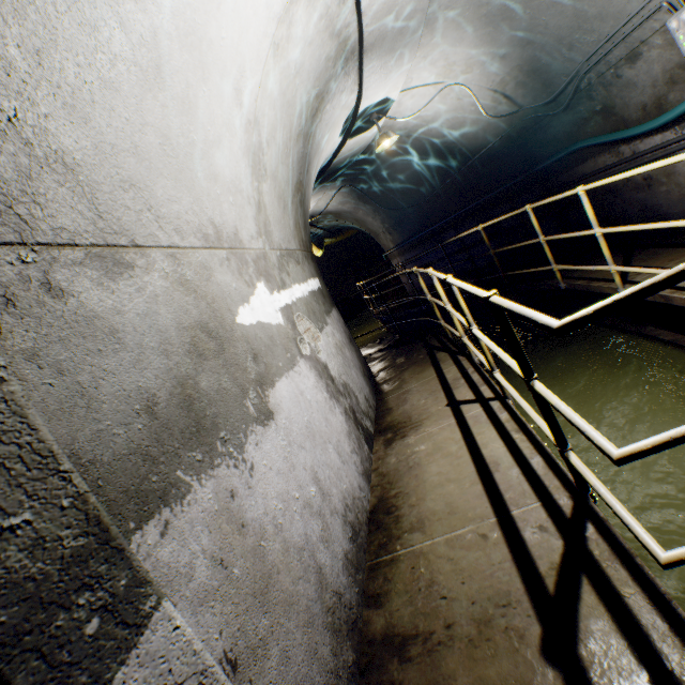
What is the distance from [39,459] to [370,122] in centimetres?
679

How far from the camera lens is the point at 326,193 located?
9.12 m

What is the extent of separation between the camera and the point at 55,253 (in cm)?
111

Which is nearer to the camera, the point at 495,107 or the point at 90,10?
the point at 90,10

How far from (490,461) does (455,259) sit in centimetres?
757

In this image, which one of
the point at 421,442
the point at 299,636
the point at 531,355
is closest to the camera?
the point at 299,636

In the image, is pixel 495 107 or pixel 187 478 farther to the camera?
pixel 495 107

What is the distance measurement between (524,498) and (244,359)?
1.89 m

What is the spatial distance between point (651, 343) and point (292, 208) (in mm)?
4635

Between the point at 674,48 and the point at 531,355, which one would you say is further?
the point at 531,355

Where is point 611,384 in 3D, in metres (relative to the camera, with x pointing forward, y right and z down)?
(4.08, 3.21, 0.50)

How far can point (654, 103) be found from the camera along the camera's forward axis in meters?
3.96

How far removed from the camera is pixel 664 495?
2662 millimetres

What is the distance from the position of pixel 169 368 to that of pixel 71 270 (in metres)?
0.49

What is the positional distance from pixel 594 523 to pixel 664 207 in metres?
4.96

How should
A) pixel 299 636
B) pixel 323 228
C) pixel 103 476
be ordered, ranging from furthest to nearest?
pixel 323 228
pixel 299 636
pixel 103 476

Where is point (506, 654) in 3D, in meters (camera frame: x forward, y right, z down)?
(1.44, 0.69, 1.31)

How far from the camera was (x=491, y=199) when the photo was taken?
744cm

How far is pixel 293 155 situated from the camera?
3.98 meters

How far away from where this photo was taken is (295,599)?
1.52m

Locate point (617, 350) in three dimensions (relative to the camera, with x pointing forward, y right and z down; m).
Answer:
(4.53, 3.63, 0.11)

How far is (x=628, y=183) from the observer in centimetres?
486

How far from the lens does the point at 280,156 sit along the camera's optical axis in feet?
11.8
